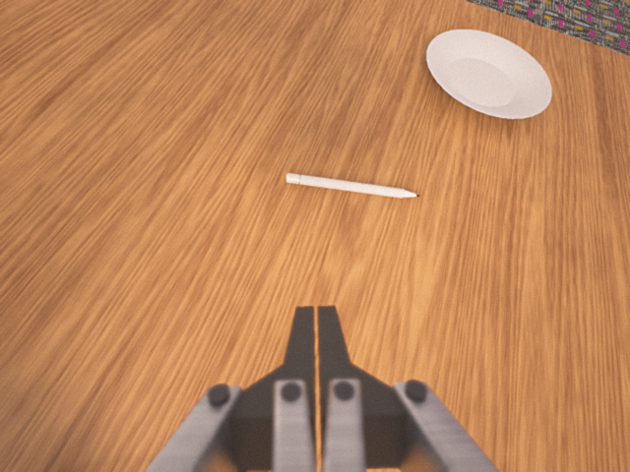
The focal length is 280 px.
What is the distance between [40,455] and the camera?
15.2 centimetres

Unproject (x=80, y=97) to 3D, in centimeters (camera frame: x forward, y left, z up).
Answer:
(25.1, 21.0, 12.4)

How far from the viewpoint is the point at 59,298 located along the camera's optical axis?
184 millimetres

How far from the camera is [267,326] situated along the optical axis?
0.191m

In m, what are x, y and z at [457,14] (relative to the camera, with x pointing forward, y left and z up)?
(0.379, -0.192, 0.300)

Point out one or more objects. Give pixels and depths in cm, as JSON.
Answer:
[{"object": "pen", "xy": [348, 186], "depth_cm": 23.7}, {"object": "plate", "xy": [488, 74], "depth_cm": 32.7}]

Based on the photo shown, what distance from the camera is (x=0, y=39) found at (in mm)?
268

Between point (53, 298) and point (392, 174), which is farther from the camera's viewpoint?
point (392, 174)

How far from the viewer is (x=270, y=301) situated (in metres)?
0.198

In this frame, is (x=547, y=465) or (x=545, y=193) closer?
(x=547, y=465)

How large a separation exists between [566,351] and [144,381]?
29.3 cm

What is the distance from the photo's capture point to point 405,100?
298mm

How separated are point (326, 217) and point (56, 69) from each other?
288mm

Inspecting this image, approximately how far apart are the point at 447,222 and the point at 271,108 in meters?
0.195

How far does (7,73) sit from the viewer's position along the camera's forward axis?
0.253 meters

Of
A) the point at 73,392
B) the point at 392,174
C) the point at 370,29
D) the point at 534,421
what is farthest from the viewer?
the point at 370,29

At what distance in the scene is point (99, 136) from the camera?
0.237 m

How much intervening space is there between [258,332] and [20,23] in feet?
1.273
